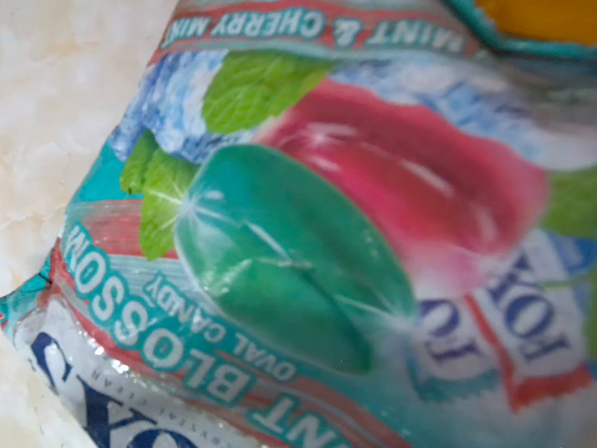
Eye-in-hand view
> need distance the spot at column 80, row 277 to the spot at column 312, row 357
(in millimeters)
~55 millimetres
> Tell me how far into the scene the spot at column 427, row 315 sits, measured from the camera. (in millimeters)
~88 millimetres
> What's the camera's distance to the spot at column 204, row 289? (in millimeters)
~88 millimetres
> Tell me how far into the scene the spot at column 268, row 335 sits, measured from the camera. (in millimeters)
~90 millimetres
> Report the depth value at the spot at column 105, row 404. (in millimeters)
~93 millimetres
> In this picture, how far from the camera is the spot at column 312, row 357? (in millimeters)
~91 millimetres
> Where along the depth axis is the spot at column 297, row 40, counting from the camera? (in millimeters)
~95 millimetres
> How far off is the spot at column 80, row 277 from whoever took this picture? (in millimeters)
~93 millimetres
